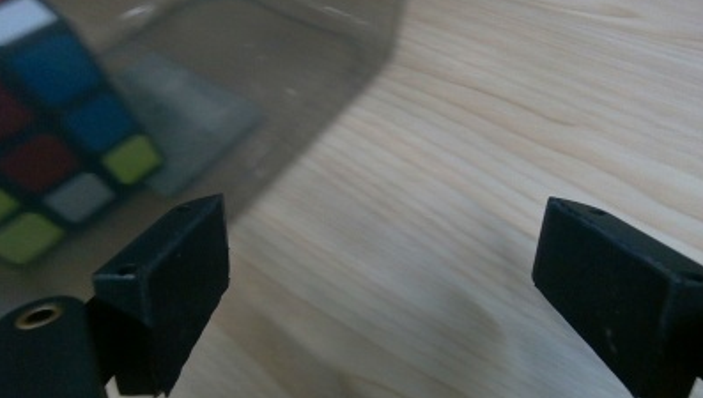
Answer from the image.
Comparing the cube seen at (x=48, y=121) with the surface at (x=285, y=89), the object at greater depth is the surface at (x=285, y=89).
The range from the camera to the surface at (x=96, y=30) is 18.9 cm.
Seen from the camera, the box wall seen at (x=261, y=59) lies at a depth of 17.7 cm.
The camera is separated from the surface at (x=208, y=89) by 16.6 cm.
Out of the surface at (x=114, y=153) and the surface at (x=216, y=257), the one further from the camera is the surface at (x=114, y=153).
From the lens, the surface at (x=11, y=260) is about 11.4 cm away.
The box wall seen at (x=261, y=59) and the surface at (x=114, y=153) sit about 8.4 cm from each other.
